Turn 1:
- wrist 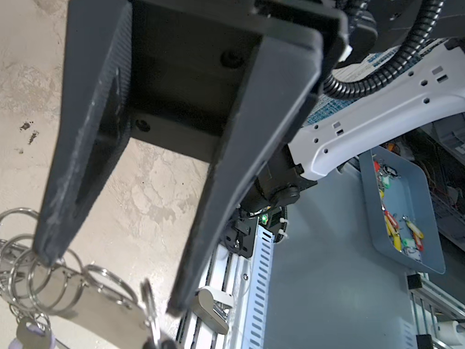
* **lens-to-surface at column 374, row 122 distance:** 417 millimetres.
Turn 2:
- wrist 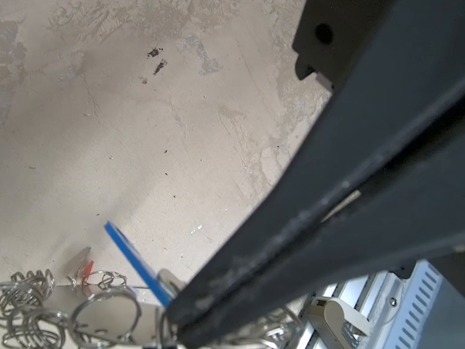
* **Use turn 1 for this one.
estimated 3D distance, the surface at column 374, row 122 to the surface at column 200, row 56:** 349 millimetres.
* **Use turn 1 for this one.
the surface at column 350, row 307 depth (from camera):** 657 millimetres.
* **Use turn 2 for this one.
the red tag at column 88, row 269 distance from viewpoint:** 279 millimetres.
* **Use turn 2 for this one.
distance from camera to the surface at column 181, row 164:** 349 millimetres.
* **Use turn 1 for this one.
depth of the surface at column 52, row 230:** 75 millimetres.
